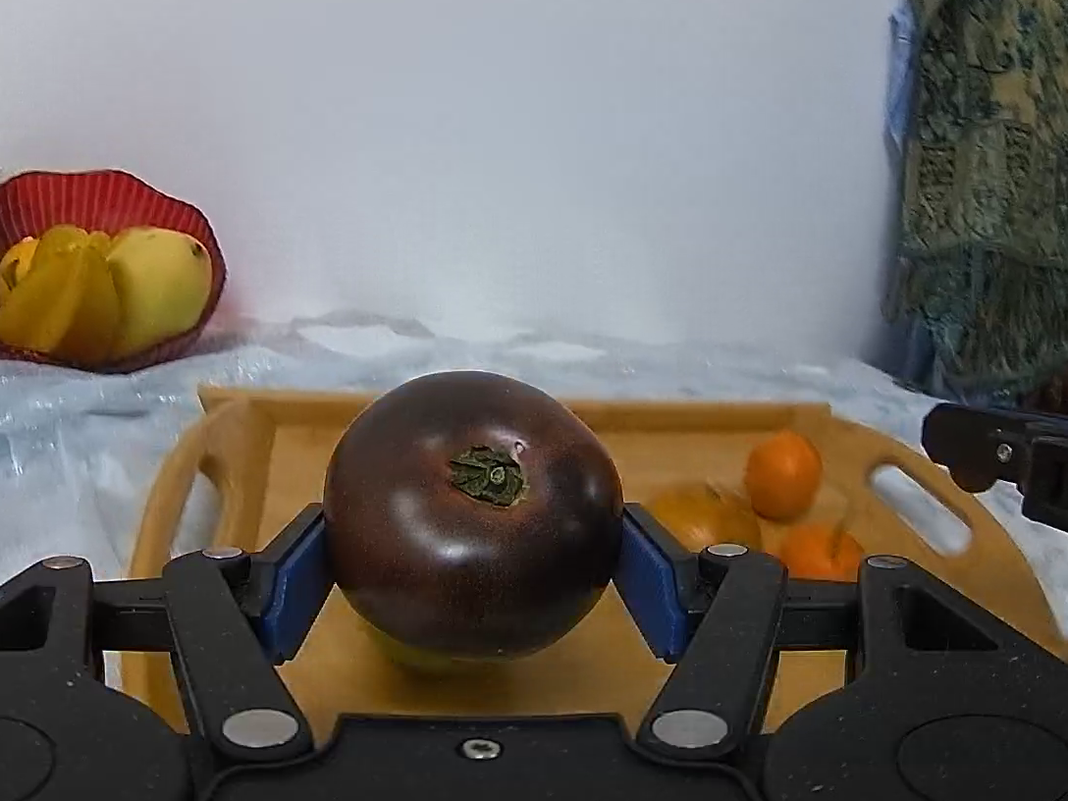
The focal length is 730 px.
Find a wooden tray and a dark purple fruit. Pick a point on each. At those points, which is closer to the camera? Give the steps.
Wooden tray: at (262, 449), depth ≈ 34.6 cm
Dark purple fruit: at (474, 507), depth ≈ 12.9 cm
Depths: 12.9 < 34.6
Answer: dark purple fruit
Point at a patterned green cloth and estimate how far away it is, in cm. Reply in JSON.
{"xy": [1041, 152], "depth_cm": 62.2}
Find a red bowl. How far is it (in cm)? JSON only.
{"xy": [27, 205], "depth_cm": 51.1}
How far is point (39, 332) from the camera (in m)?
0.400
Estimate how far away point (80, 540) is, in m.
0.271
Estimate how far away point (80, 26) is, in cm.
54.7
